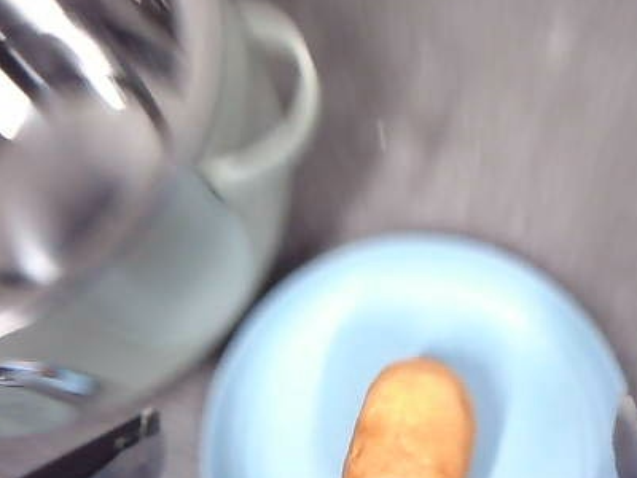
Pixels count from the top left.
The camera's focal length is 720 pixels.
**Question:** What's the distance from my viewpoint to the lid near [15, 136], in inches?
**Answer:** Around 16.8 inches

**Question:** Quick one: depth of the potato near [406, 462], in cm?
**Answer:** Around 29.0 centimetres

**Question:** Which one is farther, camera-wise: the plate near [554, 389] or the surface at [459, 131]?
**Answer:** The surface at [459, 131]

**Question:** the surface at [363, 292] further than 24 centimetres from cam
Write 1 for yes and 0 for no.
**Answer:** 1

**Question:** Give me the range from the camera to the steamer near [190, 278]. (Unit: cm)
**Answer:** Around 30.7 centimetres

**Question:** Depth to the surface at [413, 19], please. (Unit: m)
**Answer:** Around 0.443 metres

